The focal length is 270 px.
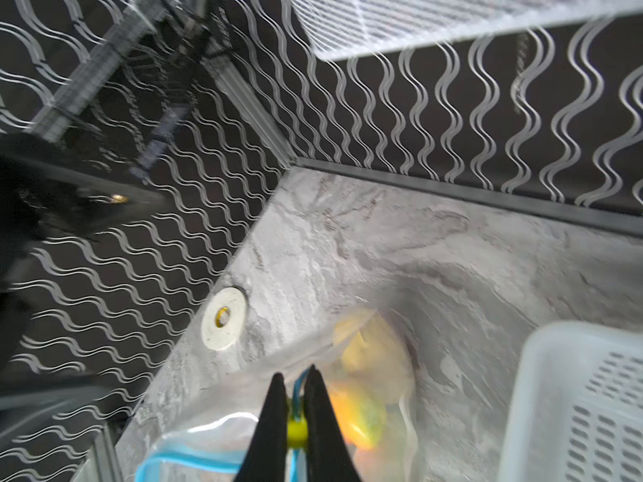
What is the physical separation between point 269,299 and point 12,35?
52.6 cm

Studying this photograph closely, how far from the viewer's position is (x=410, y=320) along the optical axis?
15.61 inches

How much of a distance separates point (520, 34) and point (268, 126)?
49.5cm

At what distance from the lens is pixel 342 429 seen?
0.681ft

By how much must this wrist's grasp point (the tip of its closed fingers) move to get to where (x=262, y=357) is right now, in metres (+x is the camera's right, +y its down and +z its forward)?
(-0.096, 0.144, 0.376)

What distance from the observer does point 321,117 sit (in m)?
0.536

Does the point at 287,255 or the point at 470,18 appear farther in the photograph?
the point at 287,255

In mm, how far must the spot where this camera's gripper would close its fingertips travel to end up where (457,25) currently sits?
191

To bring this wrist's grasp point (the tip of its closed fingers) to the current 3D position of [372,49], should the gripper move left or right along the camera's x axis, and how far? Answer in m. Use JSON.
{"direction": "right", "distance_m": 0.046}

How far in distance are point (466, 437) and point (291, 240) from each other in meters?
0.391

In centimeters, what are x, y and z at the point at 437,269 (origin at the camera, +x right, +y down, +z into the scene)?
(16.6, 3.8, 41.1)

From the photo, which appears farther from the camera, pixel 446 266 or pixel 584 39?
pixel 446 266

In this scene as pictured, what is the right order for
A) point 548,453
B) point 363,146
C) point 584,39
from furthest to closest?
1. point 363,146
2. point 548,453
3. point 584,39

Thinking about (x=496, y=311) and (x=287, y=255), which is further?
(x=287, y=255)

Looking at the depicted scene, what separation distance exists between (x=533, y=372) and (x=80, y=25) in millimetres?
679

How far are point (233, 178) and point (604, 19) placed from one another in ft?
1.961

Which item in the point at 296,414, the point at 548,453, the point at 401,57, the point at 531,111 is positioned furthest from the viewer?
the point at 401,57

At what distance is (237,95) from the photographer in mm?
559

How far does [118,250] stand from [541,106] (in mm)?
678

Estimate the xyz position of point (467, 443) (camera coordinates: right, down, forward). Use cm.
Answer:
(15.7, 20.6, 31.7)

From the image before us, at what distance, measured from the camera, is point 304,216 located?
1.911ft

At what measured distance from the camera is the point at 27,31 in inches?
12.83

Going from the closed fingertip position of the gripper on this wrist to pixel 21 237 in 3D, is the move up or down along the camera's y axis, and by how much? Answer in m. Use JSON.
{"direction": "up", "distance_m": 0.050}

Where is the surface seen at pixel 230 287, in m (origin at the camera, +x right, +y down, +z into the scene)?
(-0.201, 0.095, 0.572)

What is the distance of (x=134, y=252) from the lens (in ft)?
1.680

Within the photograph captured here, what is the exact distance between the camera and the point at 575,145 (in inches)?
13.14

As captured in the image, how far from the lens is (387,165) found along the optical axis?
547mm
